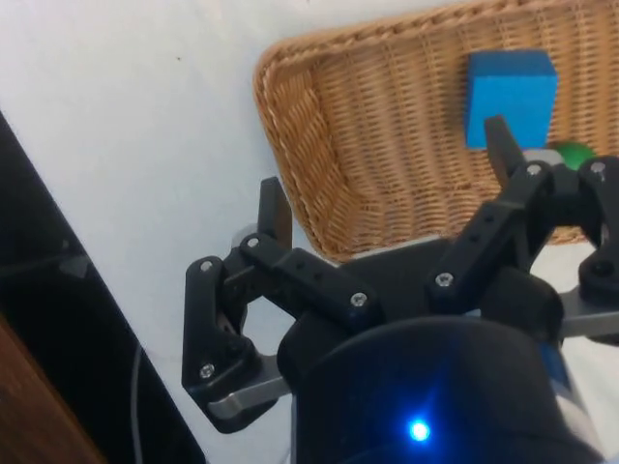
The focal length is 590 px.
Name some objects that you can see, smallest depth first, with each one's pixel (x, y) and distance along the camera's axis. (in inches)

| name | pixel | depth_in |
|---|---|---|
| blue cube | [519, 86] | 14.4 |
| green ball | [574, 154] | 16.6 |
| wicker basket | [363, 124] | 17.8 |

